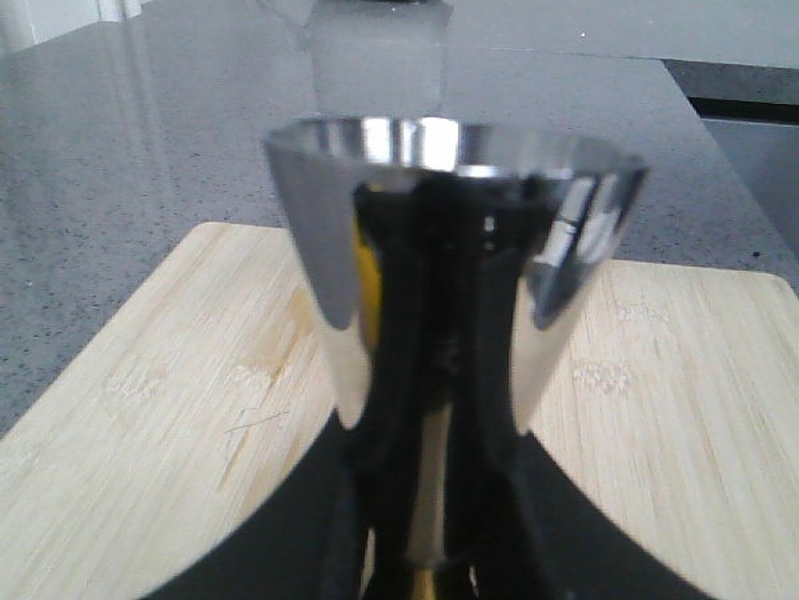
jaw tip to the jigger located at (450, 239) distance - 7 centimetres.
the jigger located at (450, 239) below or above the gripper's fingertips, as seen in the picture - Above.
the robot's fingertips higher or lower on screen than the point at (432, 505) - Higher.
